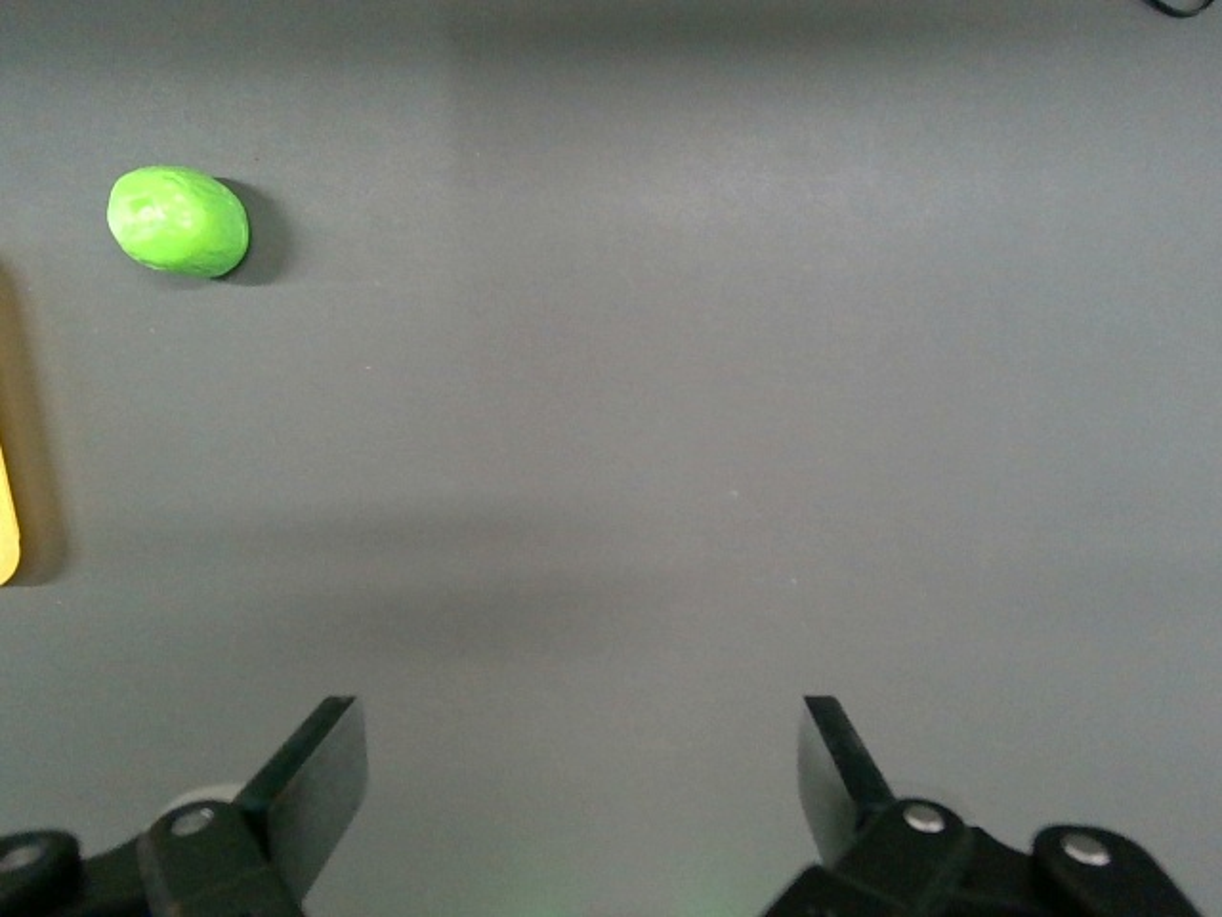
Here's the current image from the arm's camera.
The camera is 55.4 centimetres above the tabletop.
